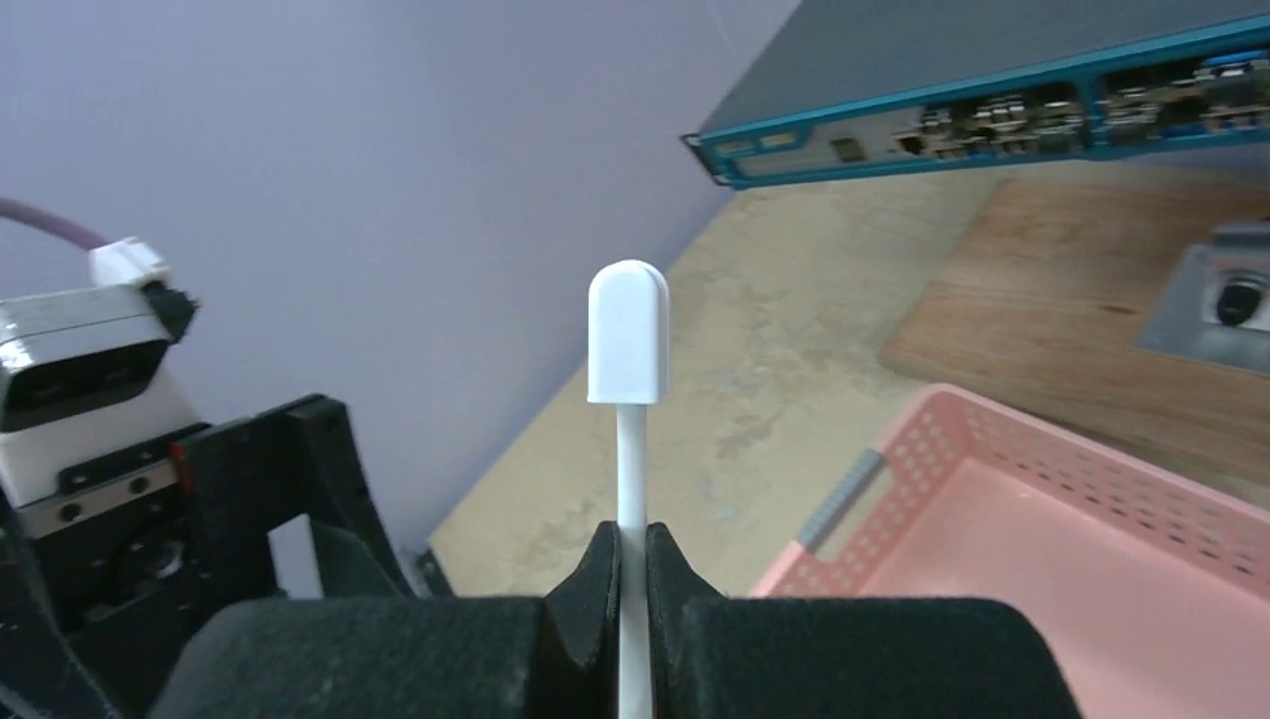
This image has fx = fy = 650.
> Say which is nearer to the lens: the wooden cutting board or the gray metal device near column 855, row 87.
gray metal device
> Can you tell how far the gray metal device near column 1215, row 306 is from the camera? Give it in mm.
399
